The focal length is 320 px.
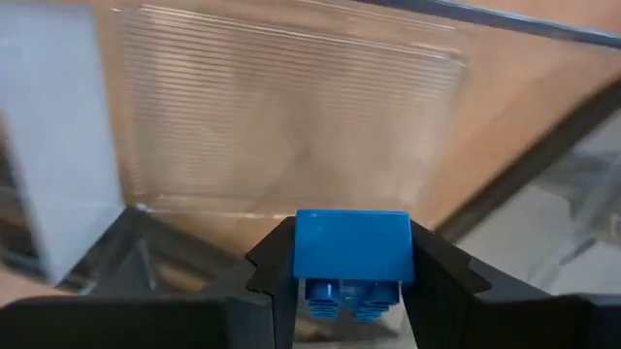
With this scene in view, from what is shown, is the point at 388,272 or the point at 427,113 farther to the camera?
the point at 427,113

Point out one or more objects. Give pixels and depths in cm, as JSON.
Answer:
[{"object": "blue block", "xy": [351, 254], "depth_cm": 7.9}]

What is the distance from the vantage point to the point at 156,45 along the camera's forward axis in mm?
161

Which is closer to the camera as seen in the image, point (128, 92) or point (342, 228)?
point (342, 228)

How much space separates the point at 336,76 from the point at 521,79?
0.130m

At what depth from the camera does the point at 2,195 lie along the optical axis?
0.384 feet

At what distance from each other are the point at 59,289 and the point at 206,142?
0.334ft

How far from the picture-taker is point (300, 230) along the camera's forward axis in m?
0.082

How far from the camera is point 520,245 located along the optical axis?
30.0 centimetres

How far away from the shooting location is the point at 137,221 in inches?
8.04

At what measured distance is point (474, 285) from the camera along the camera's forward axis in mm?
61

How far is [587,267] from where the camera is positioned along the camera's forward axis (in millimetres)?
336

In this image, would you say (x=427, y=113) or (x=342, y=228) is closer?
(x=342, y=228)

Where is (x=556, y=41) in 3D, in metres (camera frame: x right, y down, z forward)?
(0.157, -0.088, 0.200)

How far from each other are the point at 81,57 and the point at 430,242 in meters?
0.166

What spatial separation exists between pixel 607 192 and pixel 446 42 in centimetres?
22.8

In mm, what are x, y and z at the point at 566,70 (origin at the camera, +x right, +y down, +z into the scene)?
(173, -73, 212)

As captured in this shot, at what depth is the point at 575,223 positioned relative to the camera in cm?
29.6
